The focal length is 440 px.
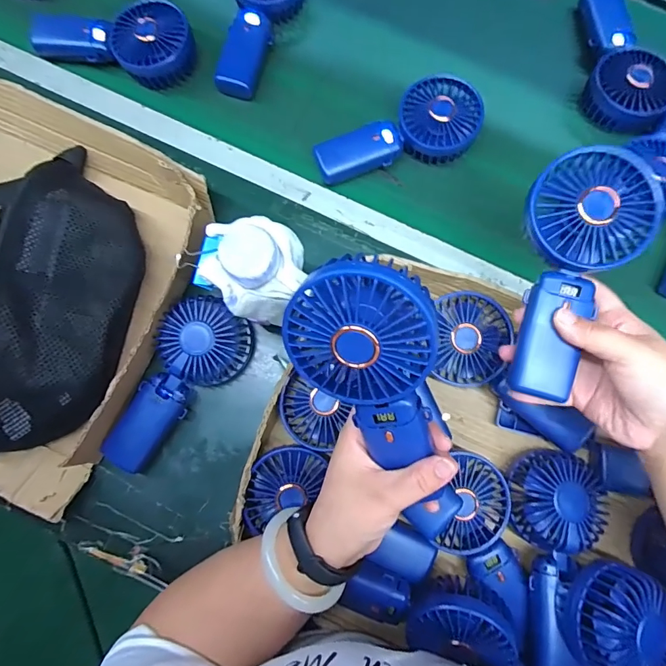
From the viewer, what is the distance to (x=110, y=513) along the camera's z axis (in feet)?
1.38

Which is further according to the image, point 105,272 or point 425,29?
point 425,29

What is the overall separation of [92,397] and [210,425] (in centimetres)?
11.2

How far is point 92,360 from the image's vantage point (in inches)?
15.62

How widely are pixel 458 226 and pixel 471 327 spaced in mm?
168

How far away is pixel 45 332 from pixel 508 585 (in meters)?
0.47

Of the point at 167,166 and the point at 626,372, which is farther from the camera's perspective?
the point at 167,166

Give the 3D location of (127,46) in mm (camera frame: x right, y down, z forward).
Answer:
(-226, -315, 482)

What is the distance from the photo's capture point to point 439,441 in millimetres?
302

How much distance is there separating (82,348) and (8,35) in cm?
44.1

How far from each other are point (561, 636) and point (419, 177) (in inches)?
17.98

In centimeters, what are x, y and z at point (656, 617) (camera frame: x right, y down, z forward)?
(24.6, 21.6, 33.3)

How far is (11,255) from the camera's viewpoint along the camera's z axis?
14.98 inches

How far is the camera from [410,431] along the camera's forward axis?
11.05 inches

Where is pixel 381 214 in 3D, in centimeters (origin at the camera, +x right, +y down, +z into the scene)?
(5.5, -13.3, 49.1)

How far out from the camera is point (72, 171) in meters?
0.46

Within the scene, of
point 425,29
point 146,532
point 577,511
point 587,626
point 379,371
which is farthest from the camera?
point 425,29

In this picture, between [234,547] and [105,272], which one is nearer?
[234,547]

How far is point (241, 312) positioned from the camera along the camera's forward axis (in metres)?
0.33

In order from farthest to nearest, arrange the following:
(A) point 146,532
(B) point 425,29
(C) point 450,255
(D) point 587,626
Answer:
(B) point 425,29 → (C) point 450,255 → (A) point 146,532 → (D) point 587,626

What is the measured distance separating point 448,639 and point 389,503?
170mm

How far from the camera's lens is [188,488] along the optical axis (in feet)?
1.39

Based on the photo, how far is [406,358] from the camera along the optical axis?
0.812 feet
